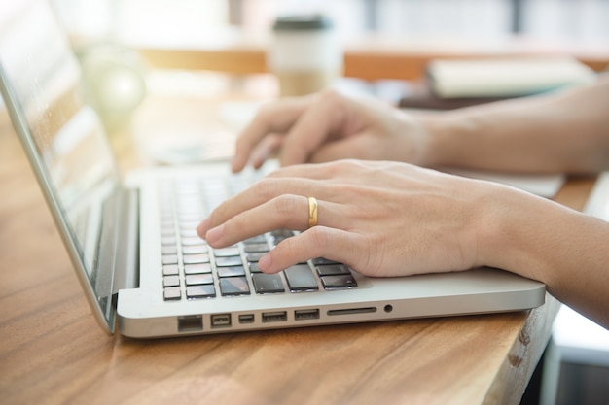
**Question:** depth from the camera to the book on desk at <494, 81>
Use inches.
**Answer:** 39.2 in

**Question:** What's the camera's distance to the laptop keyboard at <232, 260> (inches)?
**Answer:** 25.3 in

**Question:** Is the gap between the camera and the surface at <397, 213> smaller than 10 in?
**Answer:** no

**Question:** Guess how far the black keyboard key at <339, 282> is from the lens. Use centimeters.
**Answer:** 61.6 cm

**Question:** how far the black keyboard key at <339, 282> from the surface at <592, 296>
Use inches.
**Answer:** 5.5 in

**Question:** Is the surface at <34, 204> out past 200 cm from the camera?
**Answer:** no

